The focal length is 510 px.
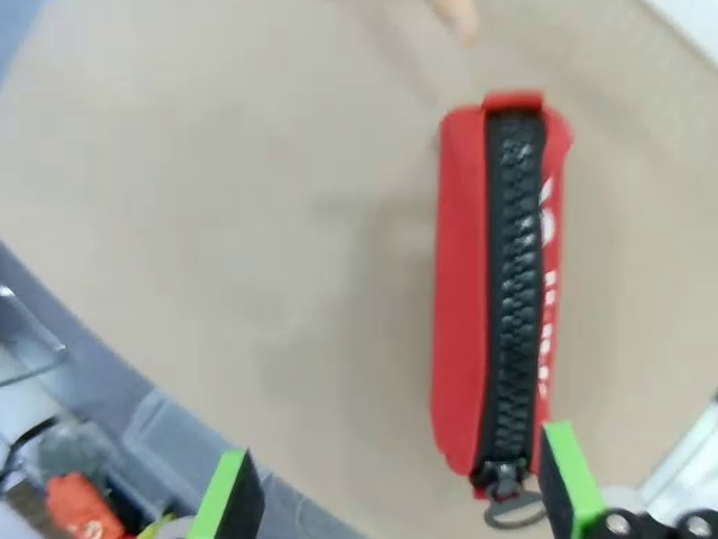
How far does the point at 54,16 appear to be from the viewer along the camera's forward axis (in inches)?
12.99

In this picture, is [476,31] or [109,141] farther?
[109,141]

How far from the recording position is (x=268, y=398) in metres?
0.341

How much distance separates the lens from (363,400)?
0.334 meters

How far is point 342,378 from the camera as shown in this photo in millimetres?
334

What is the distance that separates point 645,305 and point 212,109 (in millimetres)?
319

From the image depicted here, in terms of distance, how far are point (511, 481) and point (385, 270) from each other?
15.0 cm

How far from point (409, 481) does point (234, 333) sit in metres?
0.160

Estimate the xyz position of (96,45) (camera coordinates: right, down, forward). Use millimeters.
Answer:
(-198, -173, 329)

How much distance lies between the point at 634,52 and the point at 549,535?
352mm

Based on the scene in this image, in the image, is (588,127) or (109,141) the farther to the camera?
(109,141)

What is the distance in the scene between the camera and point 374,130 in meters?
0.315

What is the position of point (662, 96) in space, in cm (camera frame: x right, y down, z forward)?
(20.4, -12.0, 29.1)

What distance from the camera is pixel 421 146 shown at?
12.33 inches

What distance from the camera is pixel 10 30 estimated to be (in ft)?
4.254

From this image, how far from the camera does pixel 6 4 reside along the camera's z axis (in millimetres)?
1291

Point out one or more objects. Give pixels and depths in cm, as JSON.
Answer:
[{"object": "pouch", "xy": [498, 284], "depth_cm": 22.3}]

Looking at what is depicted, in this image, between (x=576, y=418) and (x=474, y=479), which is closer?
(x=474, y=479)
